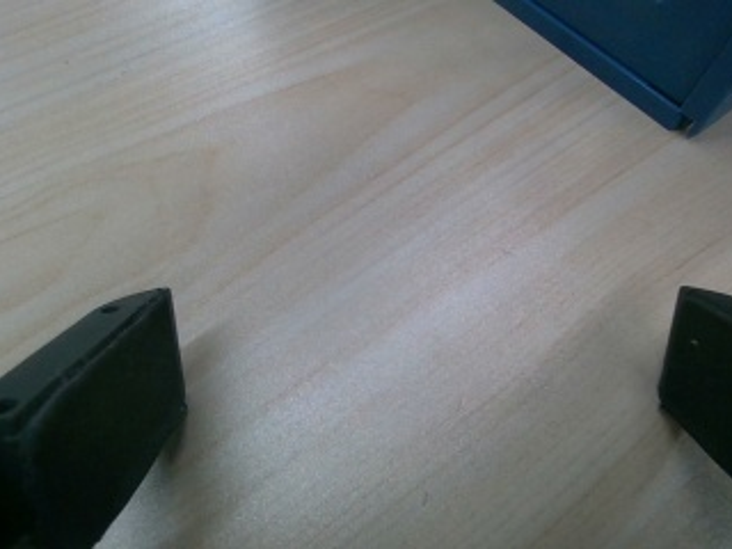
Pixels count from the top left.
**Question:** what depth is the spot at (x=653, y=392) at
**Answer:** About 9.9 cm.

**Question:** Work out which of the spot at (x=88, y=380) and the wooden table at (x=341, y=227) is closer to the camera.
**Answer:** The spot at (x=88, y=380).

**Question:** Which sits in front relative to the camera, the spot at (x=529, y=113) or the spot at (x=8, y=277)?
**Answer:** The spot at (x=8, y=277).

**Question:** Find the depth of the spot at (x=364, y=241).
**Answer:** About 11.5 cm.

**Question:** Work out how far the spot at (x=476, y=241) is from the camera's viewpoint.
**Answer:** About 11.5 cm.

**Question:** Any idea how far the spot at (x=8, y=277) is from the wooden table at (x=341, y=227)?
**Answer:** About 7.6 cm.

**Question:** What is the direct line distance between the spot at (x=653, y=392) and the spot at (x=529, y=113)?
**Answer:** About 7.6 cm.

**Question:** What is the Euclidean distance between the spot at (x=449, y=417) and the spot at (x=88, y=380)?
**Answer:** About 6.3 cm.

